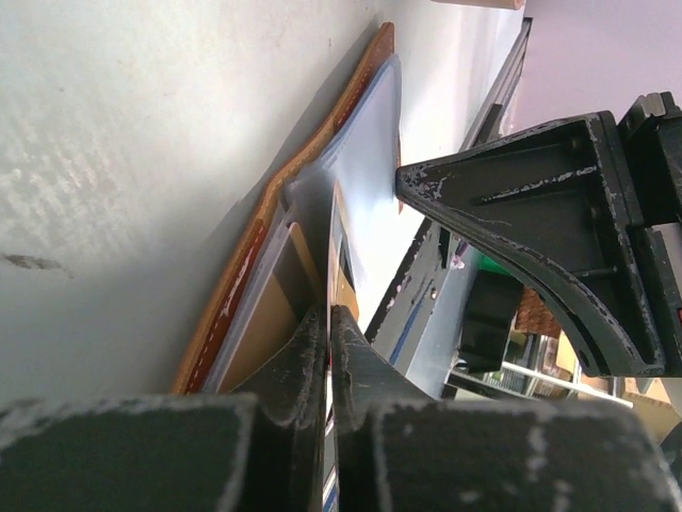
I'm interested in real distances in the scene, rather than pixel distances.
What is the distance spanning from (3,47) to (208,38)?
41 mm

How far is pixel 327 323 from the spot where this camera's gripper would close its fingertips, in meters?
0.024

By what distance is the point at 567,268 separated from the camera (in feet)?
0.580

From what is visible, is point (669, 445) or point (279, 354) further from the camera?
point (669, 445)

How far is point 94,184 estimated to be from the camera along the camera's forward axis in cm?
7.7

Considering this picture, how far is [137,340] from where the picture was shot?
9.6 centimetres

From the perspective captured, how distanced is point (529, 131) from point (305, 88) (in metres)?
0.102

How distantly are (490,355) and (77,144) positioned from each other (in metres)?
0.831

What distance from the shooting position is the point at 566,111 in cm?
67.9

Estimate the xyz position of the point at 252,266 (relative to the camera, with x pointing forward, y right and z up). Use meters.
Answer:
(0.119, -0.023, -0.003)

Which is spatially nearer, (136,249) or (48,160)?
(48,160)

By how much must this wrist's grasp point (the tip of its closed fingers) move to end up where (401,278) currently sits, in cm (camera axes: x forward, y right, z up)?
(15.3, 4.3, 0.3)

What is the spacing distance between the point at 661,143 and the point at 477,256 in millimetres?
606

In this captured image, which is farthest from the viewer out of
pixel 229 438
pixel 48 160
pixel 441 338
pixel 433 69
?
pixel 441 338

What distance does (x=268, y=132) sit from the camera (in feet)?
0.398

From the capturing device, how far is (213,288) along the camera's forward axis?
0.116 m

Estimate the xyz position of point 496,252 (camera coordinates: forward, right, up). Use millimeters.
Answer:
(194, 65, 2)

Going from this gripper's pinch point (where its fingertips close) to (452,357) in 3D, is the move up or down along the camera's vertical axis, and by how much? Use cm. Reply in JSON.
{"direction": "down", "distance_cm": 15.7}

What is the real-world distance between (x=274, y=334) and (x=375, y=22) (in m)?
0.117

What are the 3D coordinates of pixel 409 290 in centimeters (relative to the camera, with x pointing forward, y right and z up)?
(33.1, 4.9, -2.5)

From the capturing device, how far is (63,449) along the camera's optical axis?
31 millimetres

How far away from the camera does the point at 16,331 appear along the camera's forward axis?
2.80 inches

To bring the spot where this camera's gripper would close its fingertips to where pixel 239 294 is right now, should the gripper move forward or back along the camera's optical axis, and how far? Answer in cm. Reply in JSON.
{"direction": "back", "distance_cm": 3.4}

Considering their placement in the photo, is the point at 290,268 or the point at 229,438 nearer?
the point at 229,438

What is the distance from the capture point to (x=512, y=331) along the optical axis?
0.781 meters

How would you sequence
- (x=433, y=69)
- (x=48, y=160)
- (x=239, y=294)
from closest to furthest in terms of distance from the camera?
(x=48, y=160) < (x=239, y=294) < (x=433, y=69)
